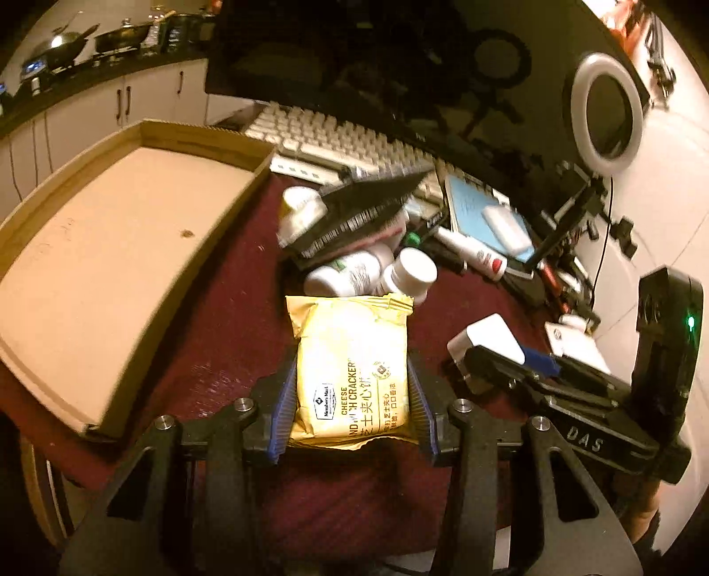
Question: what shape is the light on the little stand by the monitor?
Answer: a round ring

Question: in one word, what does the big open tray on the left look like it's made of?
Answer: cardboard

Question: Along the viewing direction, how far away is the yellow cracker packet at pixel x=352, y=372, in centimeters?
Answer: 10.4cm or so.

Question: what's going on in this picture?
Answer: a black gripper is holding a yellow packet of cheese crackers over a cluttered table with a dark red cover, with an open box, a keyboard and a monitor behind it.

